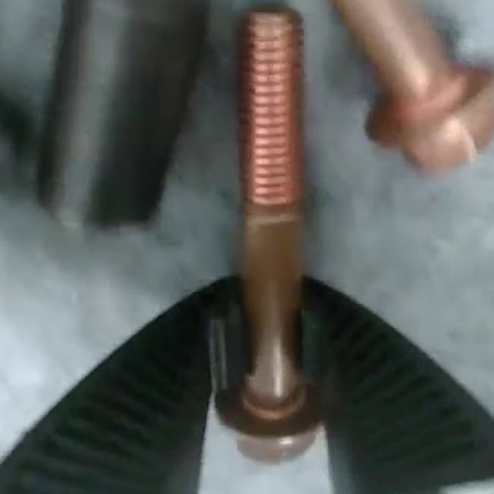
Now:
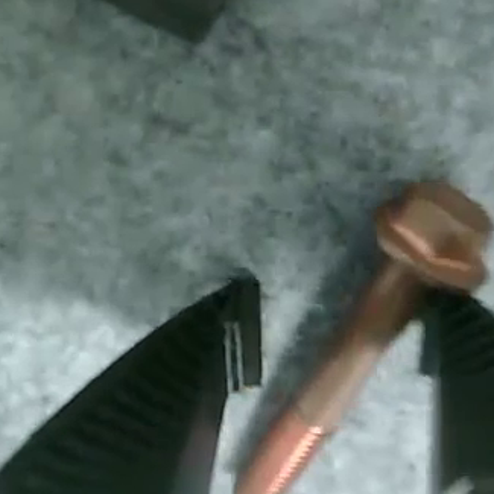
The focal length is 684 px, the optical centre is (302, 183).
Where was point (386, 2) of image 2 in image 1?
out of view
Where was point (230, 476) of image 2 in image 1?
out of view
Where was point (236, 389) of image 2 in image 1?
on the gripper
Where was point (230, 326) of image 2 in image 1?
on the gripper
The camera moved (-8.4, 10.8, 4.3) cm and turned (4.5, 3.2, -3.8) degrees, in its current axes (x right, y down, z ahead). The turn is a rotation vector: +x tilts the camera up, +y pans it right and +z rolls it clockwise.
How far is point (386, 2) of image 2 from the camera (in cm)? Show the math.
Same point in image 1: out of view, so can't triangulate
Depth by eye ≈ 10.1 cm
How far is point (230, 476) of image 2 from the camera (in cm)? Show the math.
Same point in image 1: out of view, so can't triangulate
Depth by eye ≈ 13.8 cm
